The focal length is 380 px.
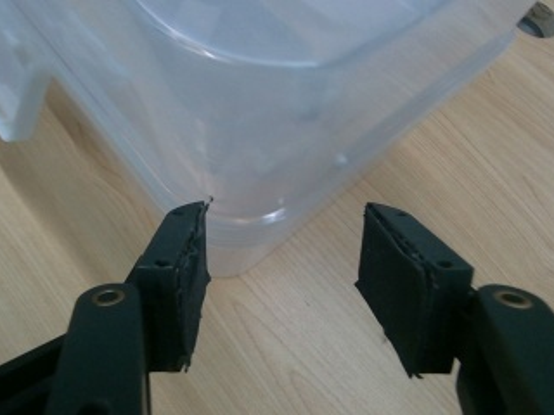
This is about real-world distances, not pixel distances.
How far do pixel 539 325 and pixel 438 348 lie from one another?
0.062 ft

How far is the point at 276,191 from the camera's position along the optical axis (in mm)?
235

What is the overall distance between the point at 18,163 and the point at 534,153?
372 mm

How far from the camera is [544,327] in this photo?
0.065 m

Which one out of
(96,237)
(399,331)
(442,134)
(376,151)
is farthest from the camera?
(442,134)

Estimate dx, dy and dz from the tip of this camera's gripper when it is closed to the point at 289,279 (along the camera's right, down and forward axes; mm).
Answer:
(6, 36, 119)

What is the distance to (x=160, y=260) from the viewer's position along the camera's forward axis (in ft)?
0.243

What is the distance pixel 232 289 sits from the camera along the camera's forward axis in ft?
0.732

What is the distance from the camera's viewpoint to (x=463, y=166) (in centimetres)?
28.7

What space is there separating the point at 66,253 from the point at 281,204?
13.1 centimetres

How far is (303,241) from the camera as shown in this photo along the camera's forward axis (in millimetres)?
243

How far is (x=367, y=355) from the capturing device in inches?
8.81

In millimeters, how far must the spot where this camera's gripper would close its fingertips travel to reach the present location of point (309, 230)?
135

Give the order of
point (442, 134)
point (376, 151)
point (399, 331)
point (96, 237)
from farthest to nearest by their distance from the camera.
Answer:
point (442, 134) → point (376, 151) → point (96, 237) → point (399, 331)

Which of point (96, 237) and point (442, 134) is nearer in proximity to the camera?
point (96, 237)

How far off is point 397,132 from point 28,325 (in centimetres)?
26.5

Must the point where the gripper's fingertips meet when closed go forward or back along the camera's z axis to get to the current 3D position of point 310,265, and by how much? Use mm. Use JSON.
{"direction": "forward", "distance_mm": 125}

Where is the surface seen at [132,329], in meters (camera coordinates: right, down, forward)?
(-0.024, 0.020, 0.060)

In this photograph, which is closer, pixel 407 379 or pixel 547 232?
pixel 407 379

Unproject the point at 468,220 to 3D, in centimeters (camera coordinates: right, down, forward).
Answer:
(13.3, 0.9, 27.1)

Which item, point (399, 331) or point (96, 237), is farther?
point (96, 237)

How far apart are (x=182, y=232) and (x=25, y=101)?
0.138 metres

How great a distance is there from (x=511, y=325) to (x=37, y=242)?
23.2cm

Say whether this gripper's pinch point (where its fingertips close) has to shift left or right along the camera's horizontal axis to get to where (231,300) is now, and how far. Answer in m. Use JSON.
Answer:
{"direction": "left", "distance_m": 0.029}

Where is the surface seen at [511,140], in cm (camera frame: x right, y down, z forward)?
(18.2, -5.2, 30.5)

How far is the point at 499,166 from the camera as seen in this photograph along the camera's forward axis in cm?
29.3

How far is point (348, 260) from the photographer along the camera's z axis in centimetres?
24.3
